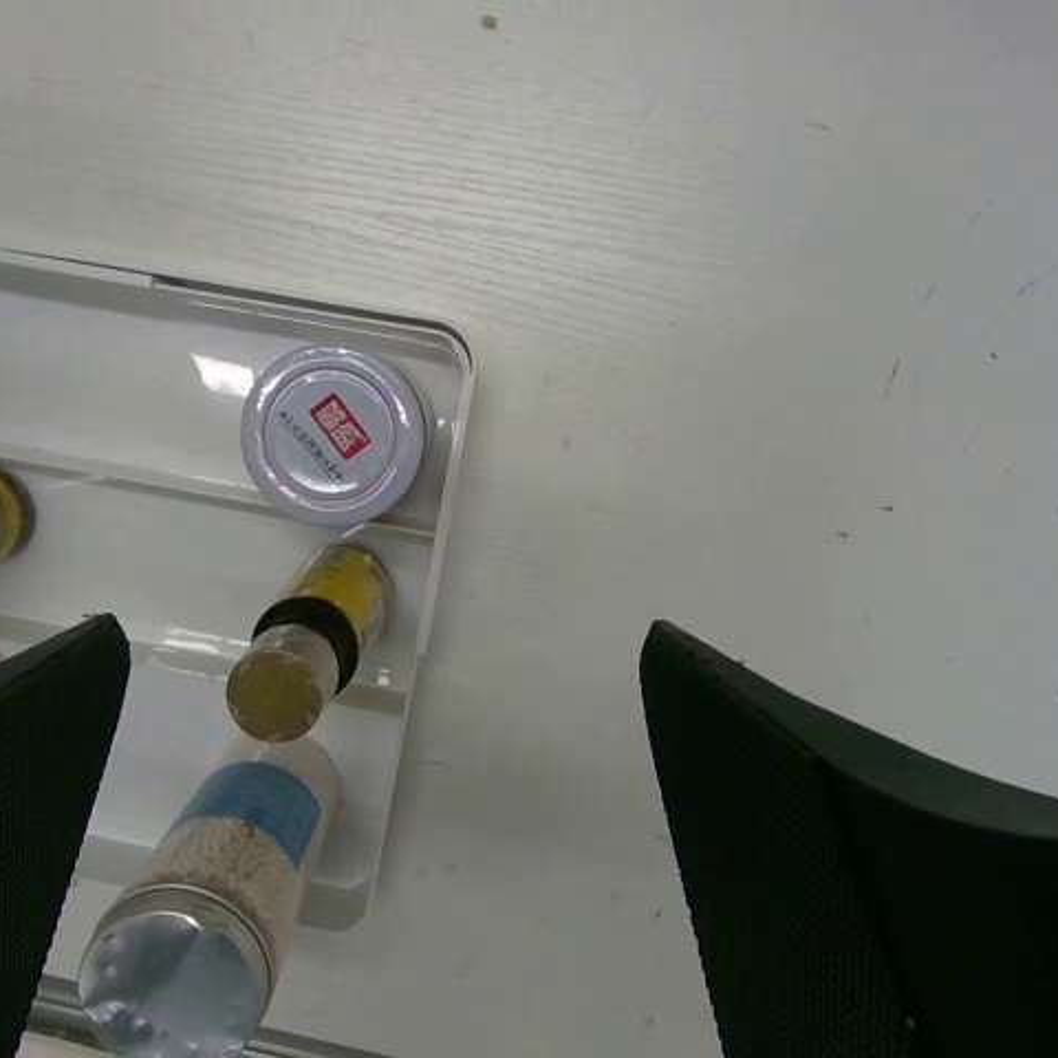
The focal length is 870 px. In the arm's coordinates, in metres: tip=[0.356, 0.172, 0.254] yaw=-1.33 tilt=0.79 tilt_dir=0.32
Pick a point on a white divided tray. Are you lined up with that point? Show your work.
White divided tray: at (91, 380)
Where the gripper would land if it went straight down: (443, 530)
Gap right in the picture ≈ -0.161 m
Gap up in the picture ≈ 0.062 m
Picture right, in the arm's axes = (cos(yaw), sin(yaw)) = (cos(-1.33), sin(-1.33)) = (0.238, -0.971)
Picture up, in the arm's axes = (-sin(yaw), cos(yaw)) = (0.971, 0.238)
Move = gap right * picture right + gap up * picture up = -0.161 * (0.238, -0.971) + 0.062 * (0.971, 0.238) = (0.022, 0.171) m
Goal = tip + move = (0.356, 0.172) + (0.022, 0.171) = (0.378, 0.343) m
Length of the move = sqrt(0.022^2 + 0.171^2) = 0.172 m
Lined up (within 0.02 m)? 0.172 >= 0.02, so no
